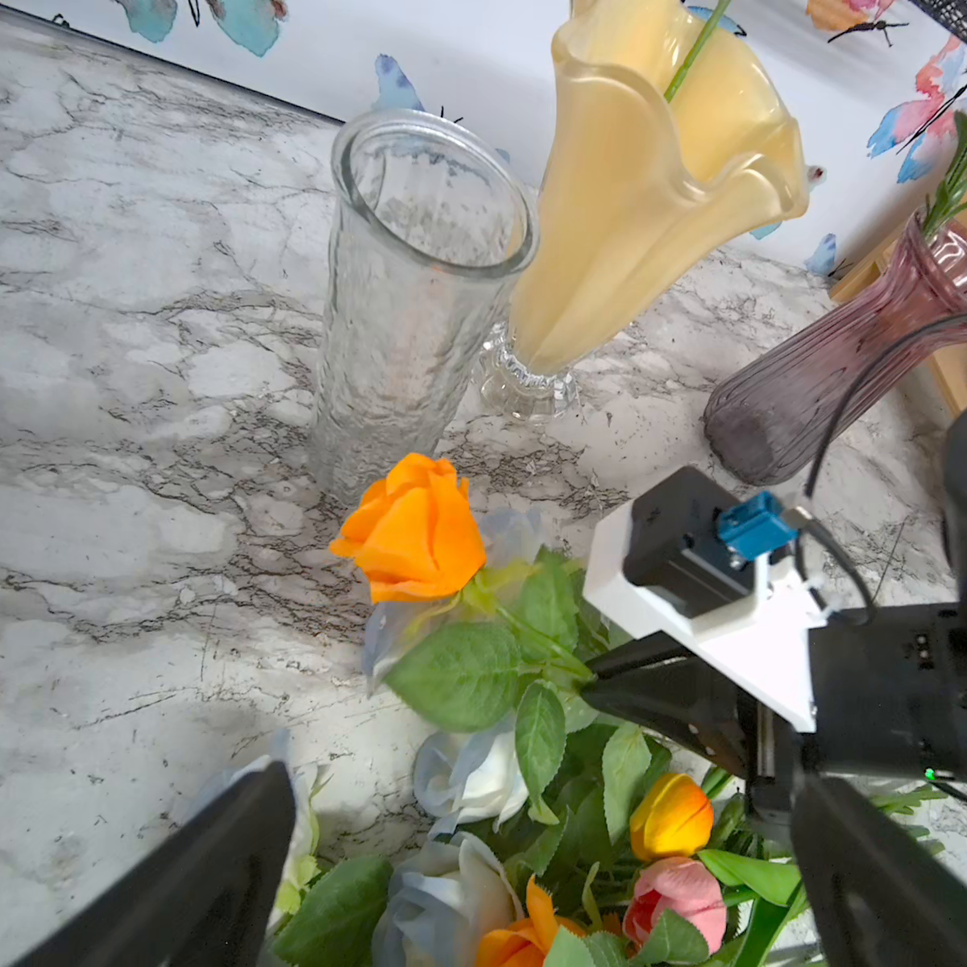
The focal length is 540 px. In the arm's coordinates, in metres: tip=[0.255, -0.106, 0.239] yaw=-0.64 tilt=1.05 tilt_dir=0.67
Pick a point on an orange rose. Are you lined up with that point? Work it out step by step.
Orange rose: pixel (412, 541)
Spot straight below the gripper: (355, 816)
Error right in the picture ≈ -0.014 m (as if seen from straight overhead; perspective puts the point's pixel right of the landing spot)
Error up in the picture ≈ 0.077 m
Picture right, in the arm's axes = (cos(yaw), sin(yaw)) = (cos(-0.64), sin(-0.64)) = (0.802, -0.597)
Picture up, in the arm's axes = (-sin(yaw), cos(yaw)) = (0.597, 0.802)
Move = error right × picture right + error up × picture up = -0.014 × (0.802, -0.597) + 0.077 × (0.597, 0.802) = (0.035, 0.070) m
Target = tip + move = (0.255, -0.106) + (0.035, 0.070) = (0.290, -0.036) m
Distance to move = √(0.035² + 0.070²) = 0.078 m
Lined up (within 0.02 m)? 0.078 ≥ 0.02, so no
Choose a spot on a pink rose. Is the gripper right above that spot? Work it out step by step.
Pink rose: pixel (675, 884)
Spot straight below the gripper: (355, 816)
Error right in the picture ≈ 0.105 m
Error up in the picture ≈ -0.023 m
Picture right, in the arm's axes = (cos(yaw), sin(yaw)) = (cos(-0.64), sin(-0.64)) = (0.802, -0.597)
Picture up, in the arm's axes = (-sin(yaw), cos(yaw)) = (0.597, 0.802)
Move = error right × picture right + error up × picture up = 0.105 × (0.802, -0.597) + (-0.023) × (0.597, 0.802) = (0.070, -0.081) m
Target = tip + move = (0.255, -0.106) + (0.070, -0.081) = (0.325, -0.187) m
Distance to move = √(0.070² + (-0.081)²) = 0.107 m
Lined up (within 0.02 m)? 0.107 ≥ 0.02, so no
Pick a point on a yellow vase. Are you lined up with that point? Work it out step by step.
Yellow vase: pixel (665, 179)
Spot straight below the gripper: (355, 816)
Error right in the picture ≈ 0.060 m
Error up in the picture ≈ 0.216 m
Picture right, in the arm's axes = (cos(yaw), sin(yaw)) = (cos(-0.64), sin(-0.64)) = (0.802, -0.597)
Picture up, in the arm's axes = (-sin(yaw), cos(yaw)) = (0.597, 0.802)
Move = error right × picture right + error up × picture up = 0.060 × (0.802, -0.597) + 0.216 × (0.597, 0.802) = (0.177, 0.137) m
Target = tip + move = (0.255, -0.106) + (0.177, 0.137) = (0.432, 0.031) m
Distance to move = √(0.177² + 0.137²) = 0.224 m
Lined up (within 0.02 m)? 0.224 ≥ 0.02, so no
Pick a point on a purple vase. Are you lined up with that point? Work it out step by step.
Purple vase: pixel (772, 404)
Spot straight below the gripper: (355, 816)
Error right in the picture ≈ 0.260 m
Error up in the picture ≈ 0.263 m
Picture right, in the arm's axes = (cos(yaw), sin(yaw)) = (cos(-0.64), sin(-0.64)) = (0.802, -0.597)
Picture up, in the arm's axes = (-sin(yaw), cos(yaw)) = (0.597, 0.802)
Move = error right × picture right + error up × picture up = 0.260 × (0.802, -0.597) + 0.263 × (0.597, 0.802) = (0.366, 0.056) m
Target = tip + move = (0.255, -0.106) + (0.366, 0.056) = (0.621, -0.050) m
Distance to move = √(0.366² + 0.056²) = 0.370 m
Lined up (within 0.02 m)? 0.370 ≥ 0.02, so no
